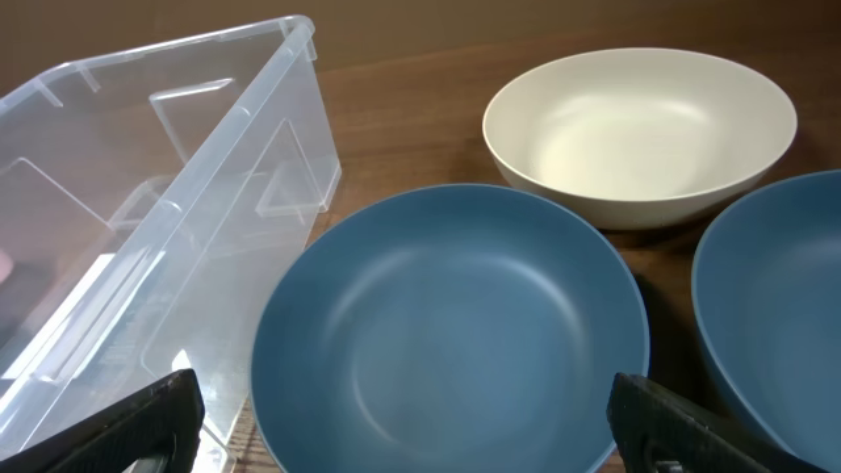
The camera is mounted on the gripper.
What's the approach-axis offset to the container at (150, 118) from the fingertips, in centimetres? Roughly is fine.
35 cm in the pointing direction.
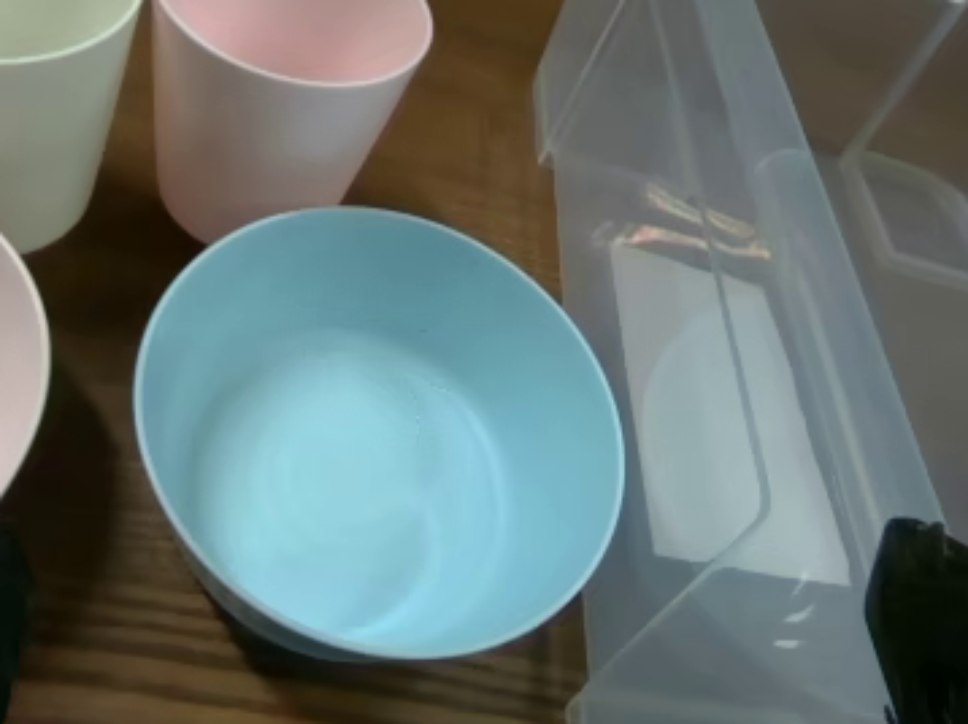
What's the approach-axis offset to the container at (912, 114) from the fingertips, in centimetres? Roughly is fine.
34 cm in the pointing direction.
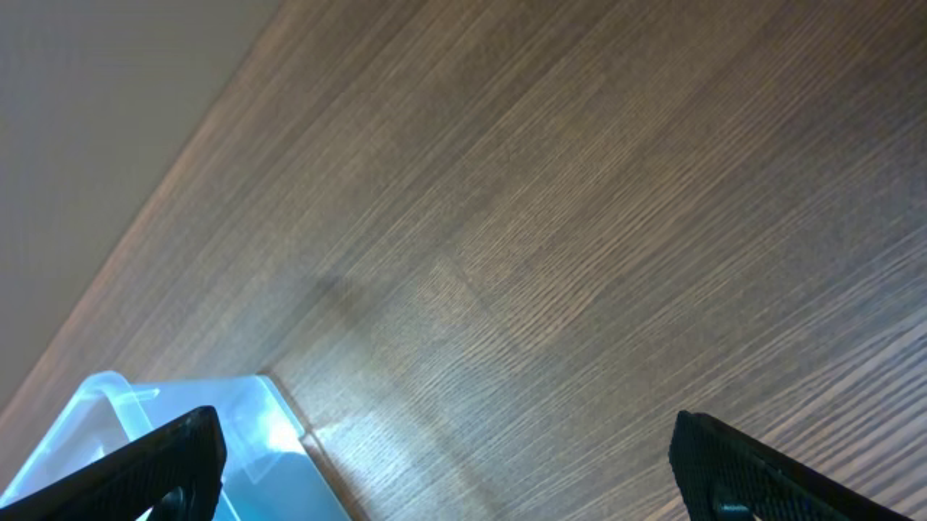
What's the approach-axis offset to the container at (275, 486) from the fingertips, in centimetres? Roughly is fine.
17 cm in the pointing direction.
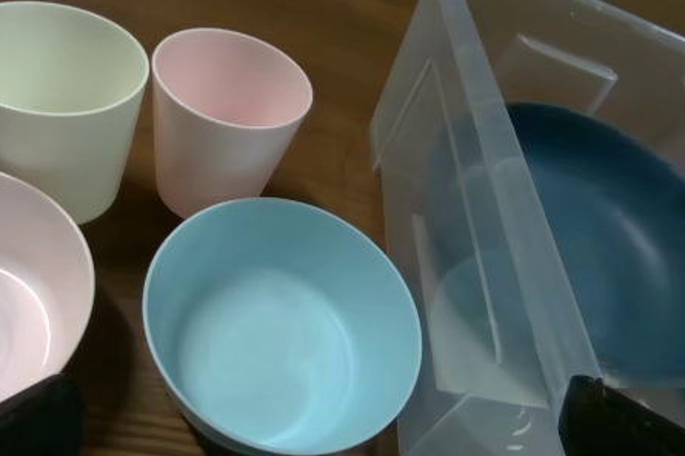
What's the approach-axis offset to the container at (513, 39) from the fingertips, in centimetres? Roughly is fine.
31 cm in the pointing direction.
